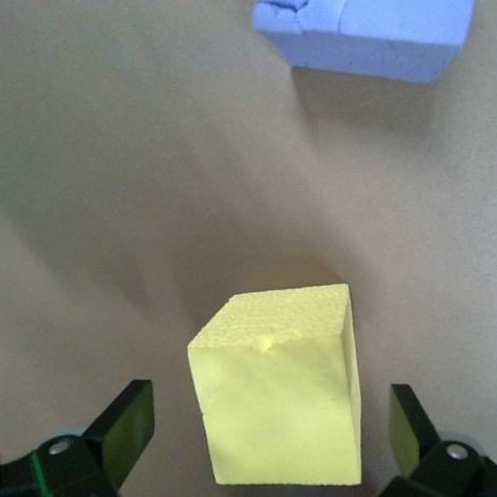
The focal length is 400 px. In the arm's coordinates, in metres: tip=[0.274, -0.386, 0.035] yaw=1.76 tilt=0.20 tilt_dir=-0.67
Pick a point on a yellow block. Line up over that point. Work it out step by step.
Yellow block: at (279, 399)
Spot straight below the gripper: (272, 404)
Error right in the image ≈ 0.005 m
Error up in the image ≈ 0.012 m
Image right, in the arm's axes = (cos(yaw), sin(yaw)) = (cos(1.76), sin(1.76)) = (-0.188, 0.982)
Image up, in the arm's axes = (-sin(yaw), cos(yaw)) = (-0.982, -0.188)
Move = error right × image right + error up × image up = 0.005 × (-0.188, 0.982) + 0.012 × (-0.982, -0.188) = (-0.013, 0.003) m
New position = tip + move = (0.274, -0.386) + (-0.013, 0.003) = (0.261, -0.383) m
Distance to move = √((-0.013)² + 0.003²) = 0.013 m
Already lined up (within 0.02 m)? 0.013 < 0.02, so yes
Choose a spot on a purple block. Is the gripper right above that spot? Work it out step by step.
Purple block: at (366, 35)
Spot straight below the gripper: (272, 404)
Error right in the image ≈ 0.036 m
Error up in the image ≈ 0.133 m
Image right, in the arm's axes = (cos(yaw), sin(yaw)) = (cos(1.76), sin(1.76)) = (-0.188, 0.982)
Image up, in the arm's axes = (-sin(yaw), cos(yaw)) = (-0.982, -0.188)
Move = error right × image right + error up × image up = 0.036 × (-0.188, 0.982) + 0.133 × (-0.982, -0.188) = (-0.137, 0.010) m
New position = tip + move = (0.274, -0.386) + (-0.137, 0.010) = (0.137, -0.376) m
Distance to move = √((-0.137)² + 0.010²) = 0.137 m
Lined up (within 0.02 m)? 0.137 ≥ 0.02, so no
